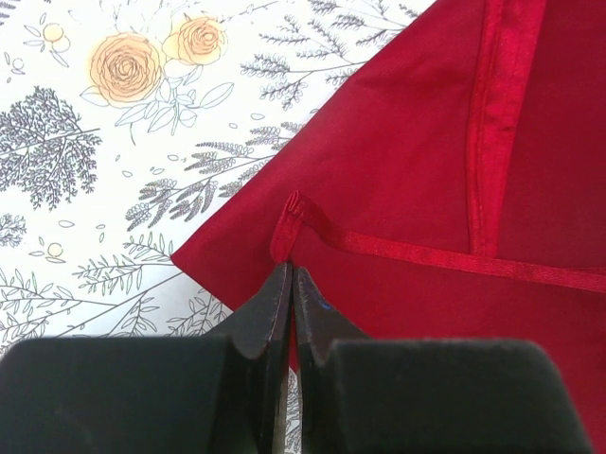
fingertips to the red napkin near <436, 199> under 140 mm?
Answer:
yes
